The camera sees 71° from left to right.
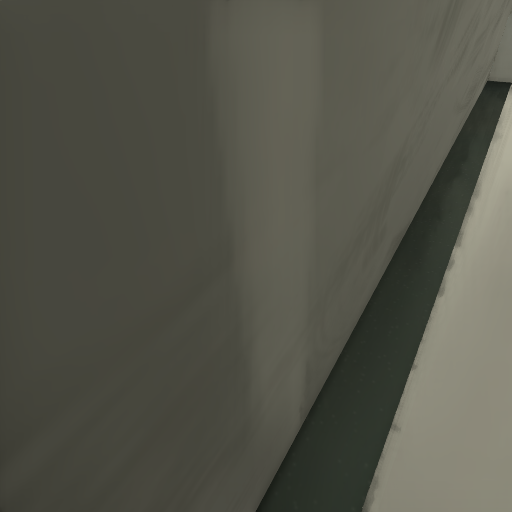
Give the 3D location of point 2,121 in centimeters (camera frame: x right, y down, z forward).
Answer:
(-8.9, -4.7, 12.5)

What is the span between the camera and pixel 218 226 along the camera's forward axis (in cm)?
25.9

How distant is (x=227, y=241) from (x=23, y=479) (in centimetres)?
18.3

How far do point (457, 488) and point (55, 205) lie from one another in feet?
0.53

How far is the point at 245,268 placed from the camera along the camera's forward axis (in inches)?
12.40

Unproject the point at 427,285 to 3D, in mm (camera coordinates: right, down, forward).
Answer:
(510, 88, 1063)

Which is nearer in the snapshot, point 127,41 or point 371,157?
point 127,41

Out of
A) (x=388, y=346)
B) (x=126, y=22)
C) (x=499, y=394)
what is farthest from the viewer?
(x=388, y=346)

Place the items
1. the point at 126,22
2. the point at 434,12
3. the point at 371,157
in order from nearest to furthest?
the point at 126,22, the point at 371,157, the point at 434,12

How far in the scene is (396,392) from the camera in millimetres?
807

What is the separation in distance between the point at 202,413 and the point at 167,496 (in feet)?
0.26

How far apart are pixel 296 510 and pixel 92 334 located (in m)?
0.63

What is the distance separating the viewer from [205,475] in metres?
0.39

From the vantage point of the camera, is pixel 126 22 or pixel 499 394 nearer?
pixel 499 394

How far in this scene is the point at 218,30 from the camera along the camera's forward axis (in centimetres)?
19.8

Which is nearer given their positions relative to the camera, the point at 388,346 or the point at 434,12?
the point at 434,12

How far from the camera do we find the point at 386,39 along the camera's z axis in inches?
17.45

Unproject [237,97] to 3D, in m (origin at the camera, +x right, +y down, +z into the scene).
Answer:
(-0.012, -0.102, 0.231)

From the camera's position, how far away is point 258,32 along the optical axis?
0.23 m

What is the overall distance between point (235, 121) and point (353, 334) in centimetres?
80.6

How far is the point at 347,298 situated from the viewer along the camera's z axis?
74.8 cm

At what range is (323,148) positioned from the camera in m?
0.38

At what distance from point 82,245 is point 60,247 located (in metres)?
0.01
